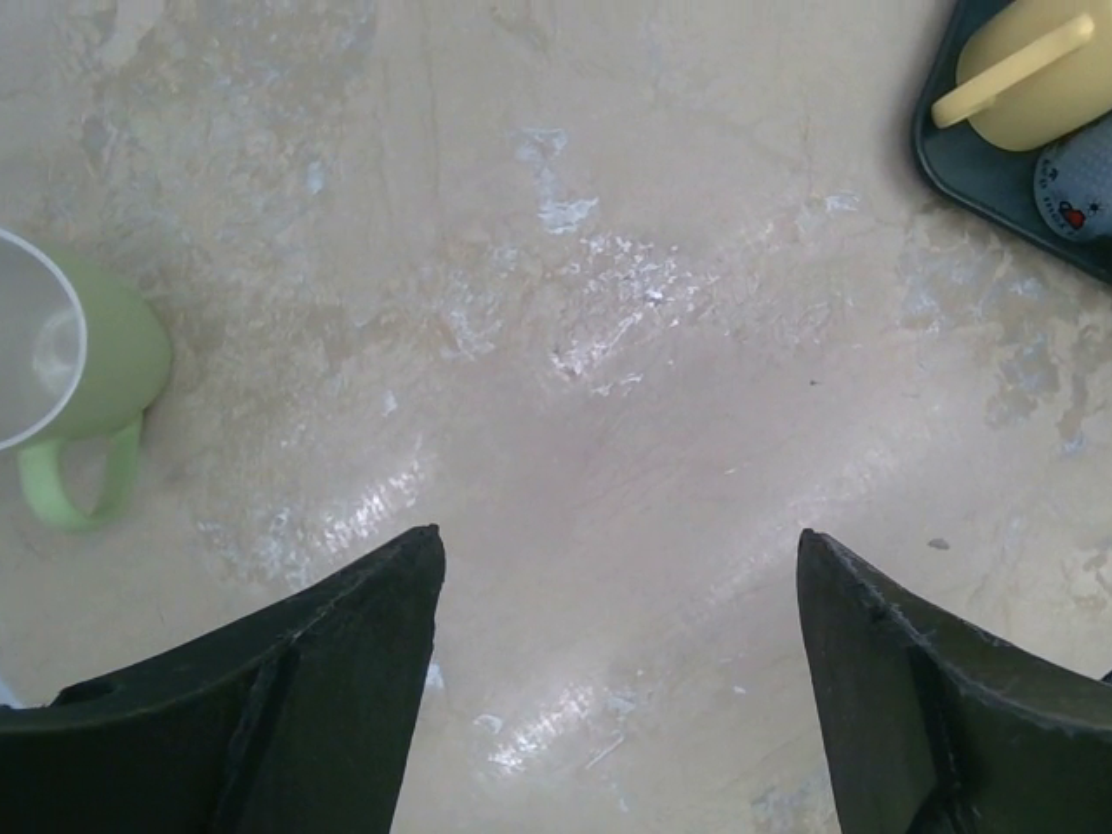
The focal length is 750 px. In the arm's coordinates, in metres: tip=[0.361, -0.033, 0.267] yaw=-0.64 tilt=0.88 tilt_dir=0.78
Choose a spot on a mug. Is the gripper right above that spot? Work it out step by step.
Mug: at (42, 348)
Where the gripper would land: (555, 482)
Offset right in the picture ≈ -0.240 m
Offset up in the picture ≈ 0.064 m
Picture right, in the arm's axes = (cos(yaw), sin(yaw)) = (cos(-0.64), sin(-0.64)) = (0.802, -0.597)
Picture up, in the arm's axes = (-sin(yaw), cos(yaw)) = (0.597, 0.802)
Move = offset right × picture right + offset up × picture up = -0.240 × (0.802, -0.597) + 0.064 × (0.597, 0.802) = (-0.154, 0.195) m
New position = tip + move = (0.361, -0.033) + (-0.154, 0.195) = (0.207, 0.162) m
Length of the move = √((-0.154)² + 0.195²) = 0.248 m
Lined up (within 0.02 m)? 0.248 ≥ 0.02, so no
